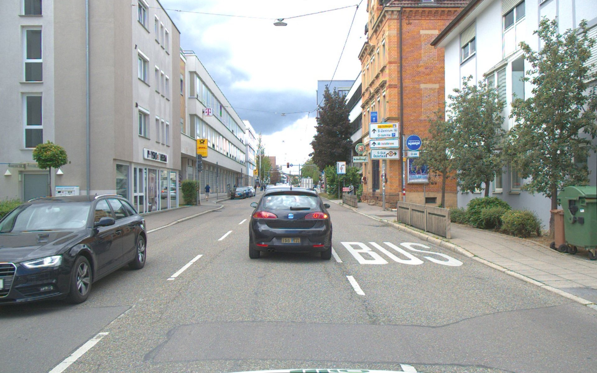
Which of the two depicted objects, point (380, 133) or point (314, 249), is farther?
point (380, 133)

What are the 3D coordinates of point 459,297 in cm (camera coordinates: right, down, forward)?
(222, 155, 716)

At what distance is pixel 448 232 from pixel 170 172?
73.5 ft

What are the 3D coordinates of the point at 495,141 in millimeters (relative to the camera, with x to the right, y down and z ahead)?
(6439, -1338, 16796)

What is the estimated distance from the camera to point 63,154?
61.9 feet

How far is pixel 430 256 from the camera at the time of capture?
11411 mm

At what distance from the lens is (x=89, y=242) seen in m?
7.51

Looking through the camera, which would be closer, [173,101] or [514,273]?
[514,273]

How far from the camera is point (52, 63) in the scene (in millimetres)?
21455

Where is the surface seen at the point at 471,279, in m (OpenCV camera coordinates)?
(2.92, 1.59, 8.70)

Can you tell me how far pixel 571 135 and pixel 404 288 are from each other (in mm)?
8928

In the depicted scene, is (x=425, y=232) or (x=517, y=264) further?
(x=425, y=232)

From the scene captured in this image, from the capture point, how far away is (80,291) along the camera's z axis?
24.0ft

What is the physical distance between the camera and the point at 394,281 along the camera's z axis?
8.27 m

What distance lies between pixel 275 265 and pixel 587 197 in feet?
21.2

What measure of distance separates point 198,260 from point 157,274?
59.8 inches

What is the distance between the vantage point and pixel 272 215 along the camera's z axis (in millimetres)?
9820

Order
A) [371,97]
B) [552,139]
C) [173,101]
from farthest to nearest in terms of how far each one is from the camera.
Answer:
[371,97]
[173,101]
[552,139]

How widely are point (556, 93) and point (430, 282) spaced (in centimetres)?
697

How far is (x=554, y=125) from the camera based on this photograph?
12.0 metres

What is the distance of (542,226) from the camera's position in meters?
16.0

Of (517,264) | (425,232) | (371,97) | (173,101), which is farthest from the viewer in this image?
(371,97)

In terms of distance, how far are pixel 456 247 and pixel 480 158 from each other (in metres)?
5.86
